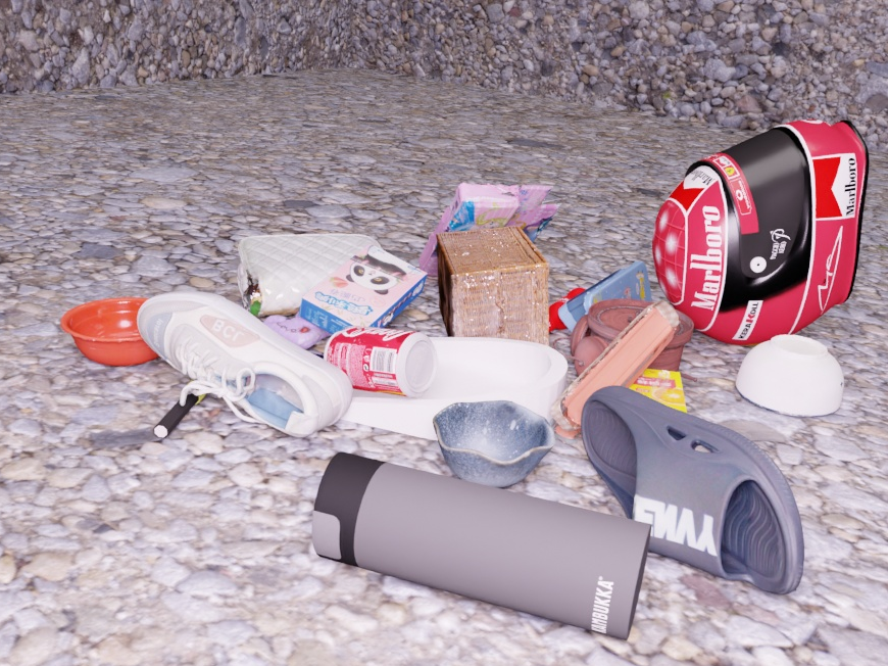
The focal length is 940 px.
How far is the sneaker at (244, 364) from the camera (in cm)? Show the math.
Edge pixels: (136, 317), (341, 418)
Real span across the line of sight ≈ 22.2 cm
Span in pixels = √((341 − 136)² + (418 − 317)²) = 229 px
Depth = focal length × real span / span in pixels = 940 × 22.2 / 229 = 91.1 cm
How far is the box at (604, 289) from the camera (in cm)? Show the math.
Edge pixels: (551, 314), (648, 278)
Real span across the line of sight ≈ 13.4 cm
Span in pixels = √((648 − 551)² + (314 − 278)²) = 103 px
Depth = focal length × real span / span in pixels = 940 × 13.4 / 103 = 122.3 cm
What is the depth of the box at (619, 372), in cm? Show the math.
Edge pixels: (674, 308), (555, 430)
Real span across the line of sight ≈ 17.3 cm
Span in pixels = √((674 − 555)² + (430 − 308)²) = 170 px
Depth = focal length × real span / span in pixels = 940 × 17.3 / 170 = 95.7 cm
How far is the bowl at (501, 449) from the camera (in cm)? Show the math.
Edge pixels: (436, 441), (554, 441)
Real span across the line of sight ≈ 10.5 cm
Span in pixels = 554 − 436 = 118 px
Depth = focal length × real span / span in pixels = 940 × 10.5 / 118 = 83.6 cm
